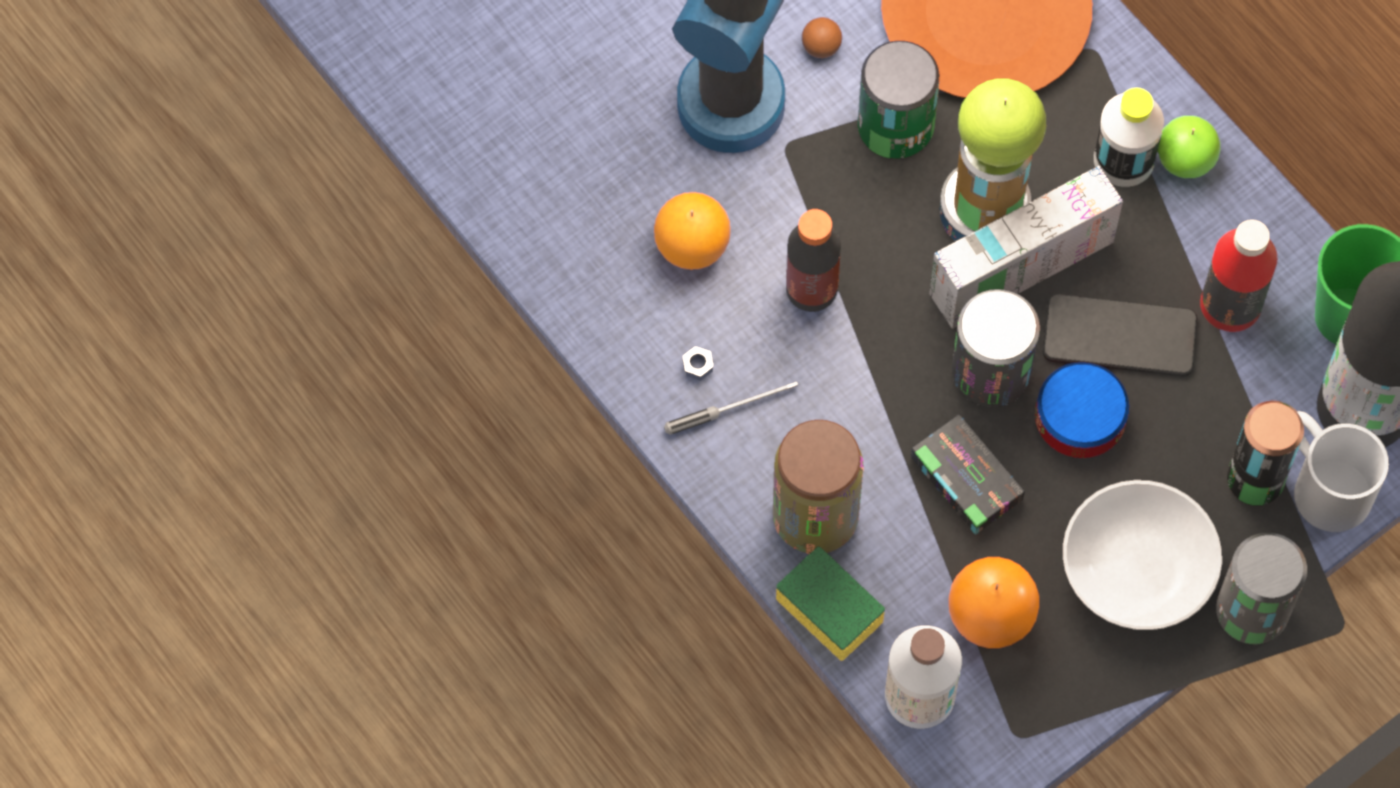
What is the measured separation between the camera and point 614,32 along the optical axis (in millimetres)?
3595

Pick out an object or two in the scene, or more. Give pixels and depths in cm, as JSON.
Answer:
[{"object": "bottle", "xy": [1129, 138], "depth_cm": 344.5}, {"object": "box", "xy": [967, 474], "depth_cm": 339.1}]

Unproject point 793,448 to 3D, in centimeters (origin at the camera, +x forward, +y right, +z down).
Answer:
(326.8, 8.3, 4.8)

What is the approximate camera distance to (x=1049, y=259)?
11.318ft

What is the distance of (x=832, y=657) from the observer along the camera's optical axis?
3349mm

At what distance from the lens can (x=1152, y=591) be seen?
3366 millimetres

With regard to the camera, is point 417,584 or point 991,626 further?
point 417,584

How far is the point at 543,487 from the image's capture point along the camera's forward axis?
411.3 cm

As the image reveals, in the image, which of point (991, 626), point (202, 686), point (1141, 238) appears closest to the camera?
point (991, 626)

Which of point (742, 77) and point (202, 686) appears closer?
point (742, 77)

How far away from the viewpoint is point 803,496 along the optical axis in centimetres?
326.0

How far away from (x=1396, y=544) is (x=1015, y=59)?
0.844 m

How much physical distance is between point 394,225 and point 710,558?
0.545 m

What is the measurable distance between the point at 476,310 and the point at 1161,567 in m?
1.094

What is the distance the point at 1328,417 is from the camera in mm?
3405

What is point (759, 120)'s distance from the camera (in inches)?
138.50

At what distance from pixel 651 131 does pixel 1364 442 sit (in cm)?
74.3

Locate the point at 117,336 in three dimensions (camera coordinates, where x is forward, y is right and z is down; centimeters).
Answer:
(418.7, -66.1, -6.5)
